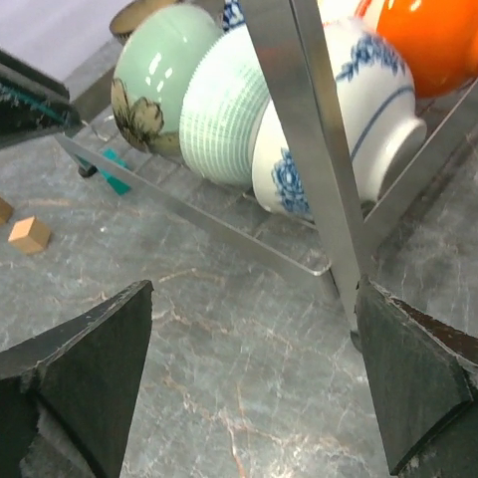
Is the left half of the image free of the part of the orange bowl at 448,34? Yes
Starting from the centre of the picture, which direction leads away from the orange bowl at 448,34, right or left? Left
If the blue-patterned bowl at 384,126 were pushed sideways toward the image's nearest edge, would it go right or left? Right
